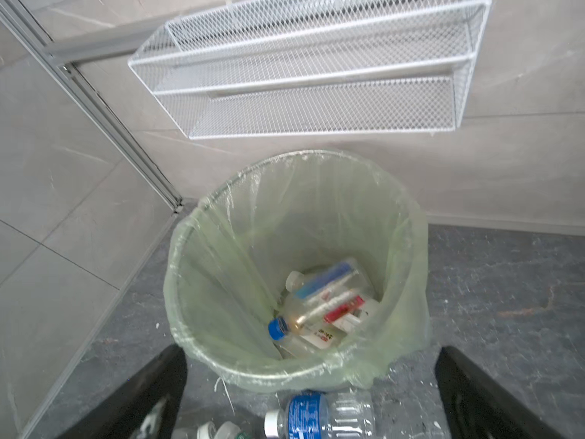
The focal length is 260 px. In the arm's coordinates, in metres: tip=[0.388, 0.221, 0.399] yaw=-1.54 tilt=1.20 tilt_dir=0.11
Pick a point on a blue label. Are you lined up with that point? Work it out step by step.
Blue label: at (304, 411)
Spot straight below the gripper: (363, 428)
Offset right in the image ~ -0.079 m
Offset up in the image ~ 0.016 m
Image right, in the arm's axes = (cos(yaw), sin(yaw)) = (cos(-1.54), sin(-1.54)) = (0.031, -1.000)
Image up, in the arm's axes = (-sin(yaw), cos(yaw)) = (1.000, 0.031)
Move = offset right * image right + offset up * image up = -0.079 * (0.031, -1.000) + 0.016 * (1.000, 0.031) = (0.014, 0.079) m
Target = tip + move = (0.388, 0.221) + (0.014, 0.079) = (0.402, 0.300) m
Distance to move = sqrt(0.014**2 + 0.079**2) = 0.080 m
Lined up (within 0.02 m)? 0.080 >= 0.02, so no
